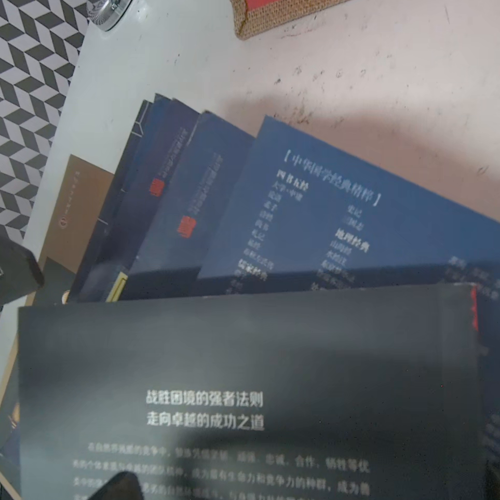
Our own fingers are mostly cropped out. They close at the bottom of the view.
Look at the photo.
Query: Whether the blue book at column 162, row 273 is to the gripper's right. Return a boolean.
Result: False
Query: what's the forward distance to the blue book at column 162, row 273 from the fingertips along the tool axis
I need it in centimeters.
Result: 5.8 centimeters.
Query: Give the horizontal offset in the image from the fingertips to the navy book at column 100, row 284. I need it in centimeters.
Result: Left: 8.8 centimeters.
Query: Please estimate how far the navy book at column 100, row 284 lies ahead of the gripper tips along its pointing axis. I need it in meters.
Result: 0.090 meters.
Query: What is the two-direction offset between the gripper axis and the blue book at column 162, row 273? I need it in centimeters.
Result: Left: 4.4 centimeters and up: 3.2 centimeters.
